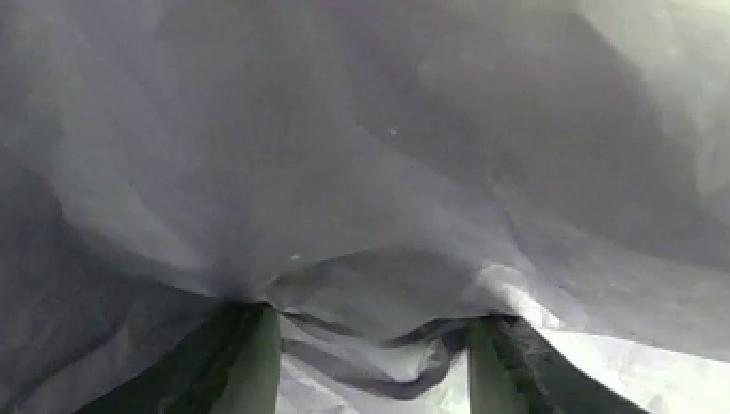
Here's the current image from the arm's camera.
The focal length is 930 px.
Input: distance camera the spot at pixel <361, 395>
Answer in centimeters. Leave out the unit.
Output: 15.8
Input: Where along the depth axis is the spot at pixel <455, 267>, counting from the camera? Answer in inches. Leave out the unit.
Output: 5.2
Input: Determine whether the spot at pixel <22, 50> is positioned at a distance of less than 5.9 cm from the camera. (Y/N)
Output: N.
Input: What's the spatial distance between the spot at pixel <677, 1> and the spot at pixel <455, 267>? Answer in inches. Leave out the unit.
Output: 1.9
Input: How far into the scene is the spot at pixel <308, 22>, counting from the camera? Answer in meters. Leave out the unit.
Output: 0.099
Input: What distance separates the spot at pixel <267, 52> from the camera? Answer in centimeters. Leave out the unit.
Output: 10.1
